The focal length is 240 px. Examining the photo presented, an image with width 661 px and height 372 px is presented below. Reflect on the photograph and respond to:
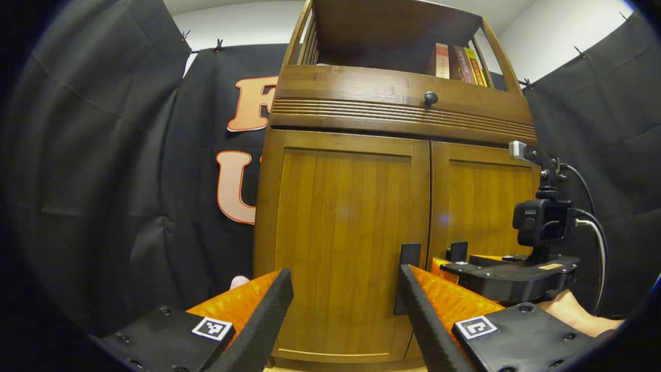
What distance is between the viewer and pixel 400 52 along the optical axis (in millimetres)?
751

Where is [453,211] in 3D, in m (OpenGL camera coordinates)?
(0.209, -0.054, -0.354)

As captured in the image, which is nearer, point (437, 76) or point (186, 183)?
point (437, 76)

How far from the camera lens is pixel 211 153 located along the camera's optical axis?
0.907m

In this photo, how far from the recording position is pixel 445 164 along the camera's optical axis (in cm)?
36.2

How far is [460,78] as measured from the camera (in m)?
0.533

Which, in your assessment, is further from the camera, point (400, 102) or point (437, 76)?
point (437, 76)

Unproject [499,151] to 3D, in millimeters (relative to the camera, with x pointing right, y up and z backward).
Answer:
(334, 71, -363)

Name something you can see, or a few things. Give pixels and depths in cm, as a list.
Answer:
- drawer knob [431,97]: 35.7 cm
- shoe cabinet [390,119]: 37.0 cm

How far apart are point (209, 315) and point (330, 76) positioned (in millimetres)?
441

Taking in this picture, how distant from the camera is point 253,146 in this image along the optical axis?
2.927 feet

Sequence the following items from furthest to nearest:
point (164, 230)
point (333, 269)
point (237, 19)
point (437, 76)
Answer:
point (237, 19) > point (164, 230) > point (437, 76) > point (333, 269)

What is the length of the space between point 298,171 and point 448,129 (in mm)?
278

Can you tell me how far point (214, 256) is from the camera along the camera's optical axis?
913 millimetres

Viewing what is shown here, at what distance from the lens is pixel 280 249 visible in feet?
1.133

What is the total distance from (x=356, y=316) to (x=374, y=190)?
24.8 centimetres

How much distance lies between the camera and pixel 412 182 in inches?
14.10

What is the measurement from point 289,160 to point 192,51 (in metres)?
1.255
